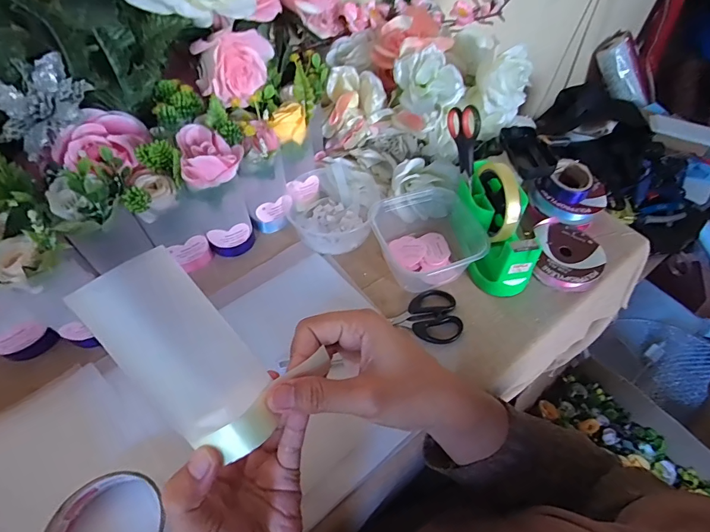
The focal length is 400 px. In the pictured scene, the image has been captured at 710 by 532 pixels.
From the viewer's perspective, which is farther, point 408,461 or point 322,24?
point 322,24

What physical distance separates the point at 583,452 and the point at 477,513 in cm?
10.4

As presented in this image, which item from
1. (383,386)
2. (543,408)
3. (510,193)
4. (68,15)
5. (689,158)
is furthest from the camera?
(689,158)

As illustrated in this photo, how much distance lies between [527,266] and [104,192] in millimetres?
413

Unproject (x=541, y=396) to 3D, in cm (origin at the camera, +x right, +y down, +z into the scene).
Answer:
(39.8, 27.8, 80.1)

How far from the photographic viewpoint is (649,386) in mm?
798

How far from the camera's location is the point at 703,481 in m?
0.674

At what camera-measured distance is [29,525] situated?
0.338m

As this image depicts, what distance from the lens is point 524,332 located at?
0.422 m

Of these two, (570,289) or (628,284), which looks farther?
(628,284)

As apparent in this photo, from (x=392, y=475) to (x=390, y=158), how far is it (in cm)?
37.5

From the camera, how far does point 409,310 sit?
1.445ft

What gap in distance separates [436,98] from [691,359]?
35.44 inches

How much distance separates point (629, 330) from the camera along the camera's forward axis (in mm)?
941

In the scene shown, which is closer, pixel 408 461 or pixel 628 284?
pixel 408 461

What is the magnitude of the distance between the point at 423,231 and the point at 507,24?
90.7cm

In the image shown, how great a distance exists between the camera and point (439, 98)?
1.565 ft

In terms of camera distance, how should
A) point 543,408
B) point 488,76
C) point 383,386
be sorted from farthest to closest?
point 543,408 → point 488,76 → point 383,386

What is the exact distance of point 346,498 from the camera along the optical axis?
33.3 cm

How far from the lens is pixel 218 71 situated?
402 mm

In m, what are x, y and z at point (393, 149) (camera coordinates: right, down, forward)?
(0.055, -0.157, 0.535)

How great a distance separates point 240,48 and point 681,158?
111.2cm

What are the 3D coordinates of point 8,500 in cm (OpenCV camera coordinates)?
(-27.2, 18.7, 35.1)
